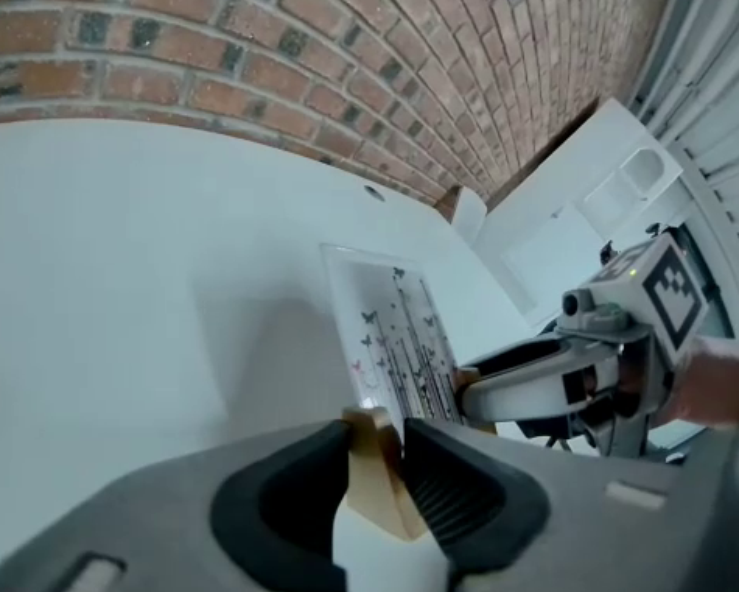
Measured from the camera, point (x=327, y=212) is 337 mm away.
The estimated distance from point (x=525, y=243) to point (x=528, y=204) is 214 mm.
The camera sees point (x=293, y=102) at a depth of 326 mm.
In this image, the depth of point (x=352, y=332) is roughly 111 mm.
